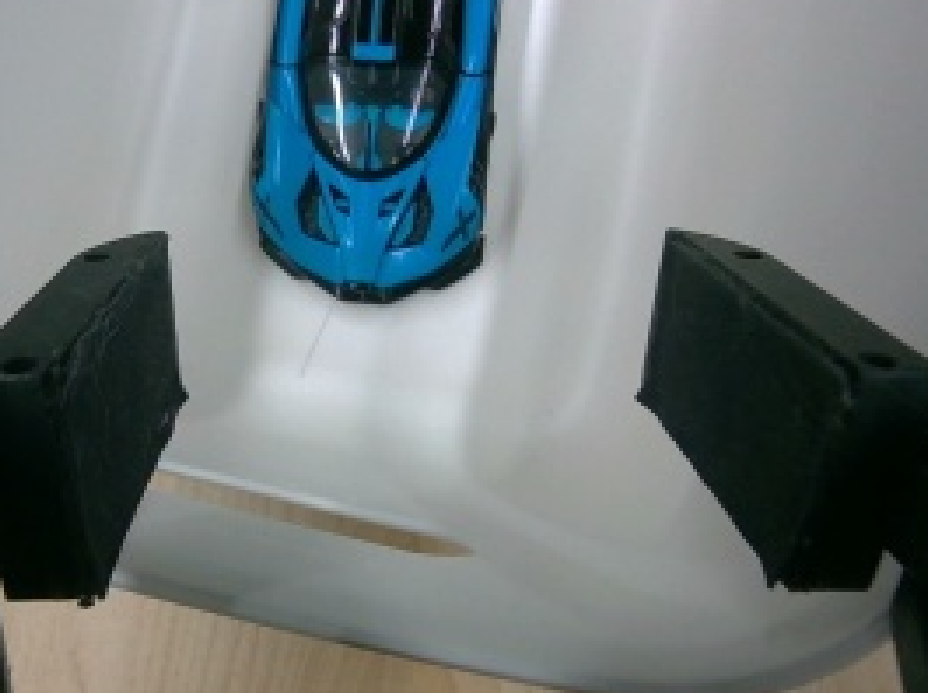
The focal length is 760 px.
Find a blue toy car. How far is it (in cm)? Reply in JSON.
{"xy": [379, 85], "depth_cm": 19.5}
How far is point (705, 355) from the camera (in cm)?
9.6
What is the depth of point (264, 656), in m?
0.232
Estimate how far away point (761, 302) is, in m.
0.087
